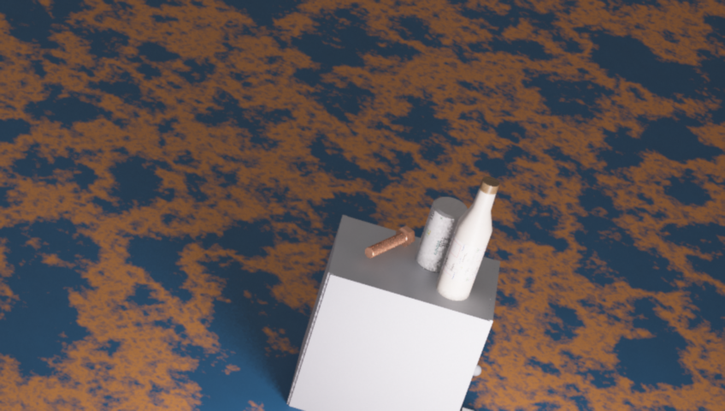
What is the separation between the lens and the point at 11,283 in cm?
386.8

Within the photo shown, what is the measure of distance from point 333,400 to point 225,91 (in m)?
1.065

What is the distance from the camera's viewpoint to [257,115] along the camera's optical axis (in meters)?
4.575

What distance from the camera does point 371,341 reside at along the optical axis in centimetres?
369.4

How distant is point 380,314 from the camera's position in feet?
12.018

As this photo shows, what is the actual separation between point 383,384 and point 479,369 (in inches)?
12.43

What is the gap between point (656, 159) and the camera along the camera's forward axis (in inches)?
191.91

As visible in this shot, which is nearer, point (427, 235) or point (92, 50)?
point (427, 235)

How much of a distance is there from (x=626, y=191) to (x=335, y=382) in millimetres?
1208

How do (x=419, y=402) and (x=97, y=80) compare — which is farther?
(x=97, y=80)

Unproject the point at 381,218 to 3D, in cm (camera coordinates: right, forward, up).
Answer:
(3.9, 436.9, -2.7)

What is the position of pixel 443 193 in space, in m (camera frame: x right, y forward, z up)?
(0.171, 4.511, 0.024)

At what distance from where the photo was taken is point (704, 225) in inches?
184.61

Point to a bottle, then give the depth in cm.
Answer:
[468,244], 360.4 cm

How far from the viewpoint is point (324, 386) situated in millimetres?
3758

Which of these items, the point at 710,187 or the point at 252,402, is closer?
the point at 252,402

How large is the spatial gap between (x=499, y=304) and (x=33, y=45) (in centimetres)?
116.6

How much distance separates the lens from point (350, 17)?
5.049 metres
